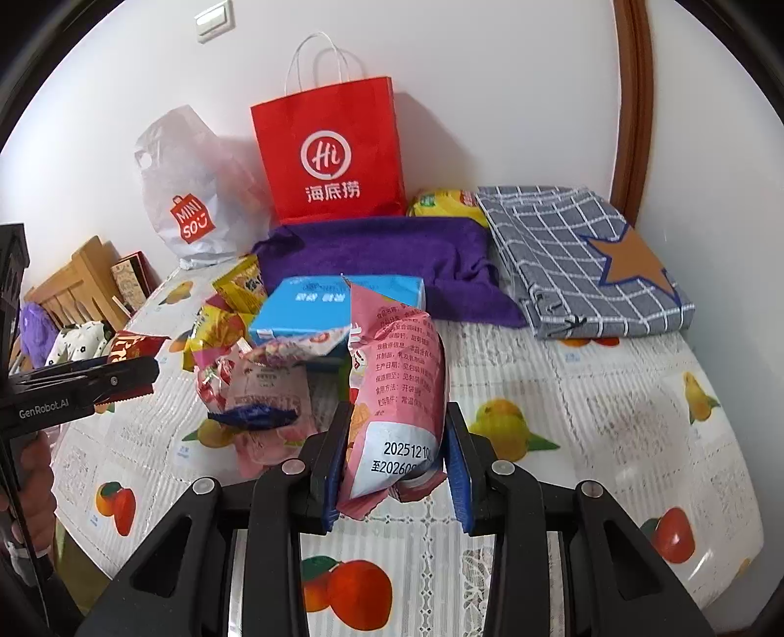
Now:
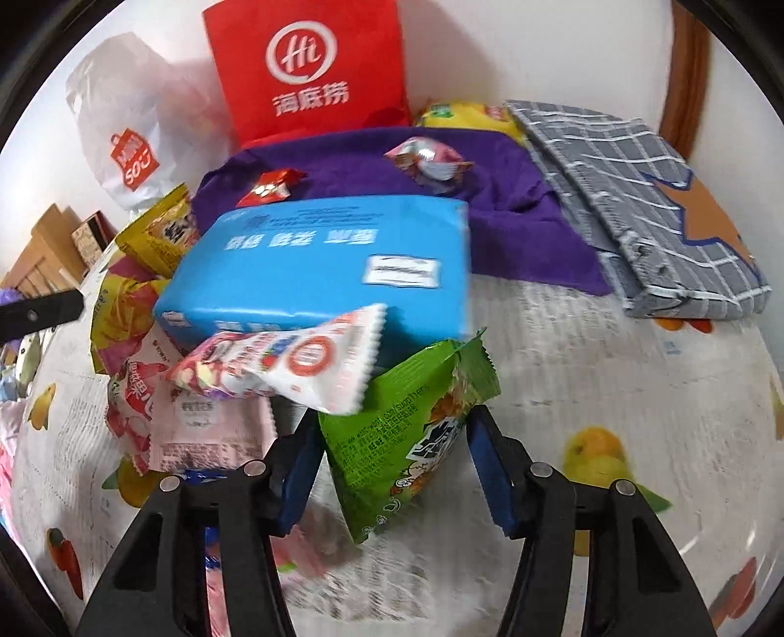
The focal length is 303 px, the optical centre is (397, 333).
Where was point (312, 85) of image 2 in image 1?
[334, 181]
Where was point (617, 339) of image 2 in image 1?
[523, 352]
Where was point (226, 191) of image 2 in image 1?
[273, 258]
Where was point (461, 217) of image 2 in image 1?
[421, 288]
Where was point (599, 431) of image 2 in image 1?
[503, 401]
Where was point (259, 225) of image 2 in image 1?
[313, 288]
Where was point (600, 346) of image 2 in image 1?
[509, 356]
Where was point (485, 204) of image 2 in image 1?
[447, 274]
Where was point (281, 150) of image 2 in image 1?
[311, 228]
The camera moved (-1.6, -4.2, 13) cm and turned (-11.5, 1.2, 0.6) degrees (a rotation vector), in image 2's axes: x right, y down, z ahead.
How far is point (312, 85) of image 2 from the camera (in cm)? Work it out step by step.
In image 1: (334, 181)
Lens distortion: too large to triangulate
Depth by eye ~ 25.0 cm
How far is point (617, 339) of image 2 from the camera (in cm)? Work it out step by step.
In image 1: (523, 352)
Lens distortion: too large to triangulate
Depth by eye ~ 15.0 cm
